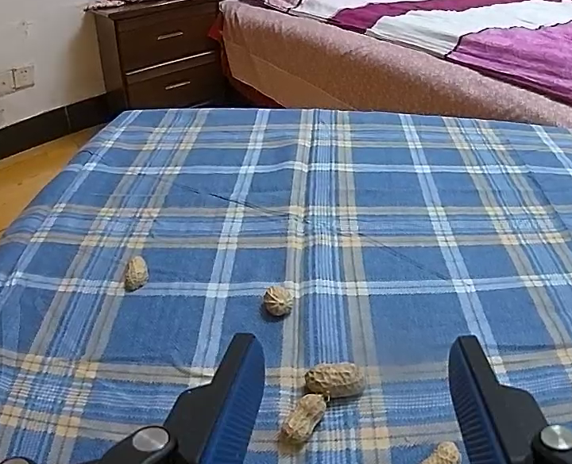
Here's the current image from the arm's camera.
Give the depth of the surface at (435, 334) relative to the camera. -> 26.1 centimetres
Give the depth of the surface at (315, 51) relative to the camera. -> 130.5 centimetres
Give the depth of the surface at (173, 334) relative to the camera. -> 27.2 centimetres
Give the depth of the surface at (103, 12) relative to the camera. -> 153.3 centimetres
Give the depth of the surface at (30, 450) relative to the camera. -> 20.5 centimetres
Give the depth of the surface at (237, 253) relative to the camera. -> 33.0 centimetres
